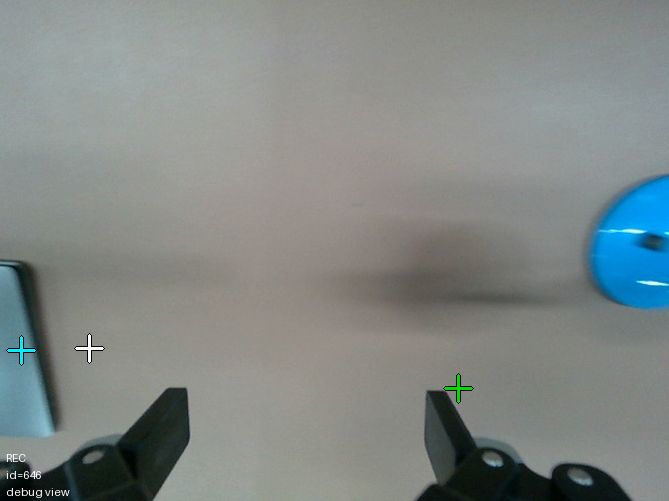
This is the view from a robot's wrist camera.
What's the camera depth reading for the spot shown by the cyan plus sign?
42.5 cm

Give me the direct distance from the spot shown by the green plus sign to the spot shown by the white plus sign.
41.0 cm

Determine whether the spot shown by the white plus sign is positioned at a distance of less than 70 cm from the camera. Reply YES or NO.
YES

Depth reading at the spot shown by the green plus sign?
45.8 cm

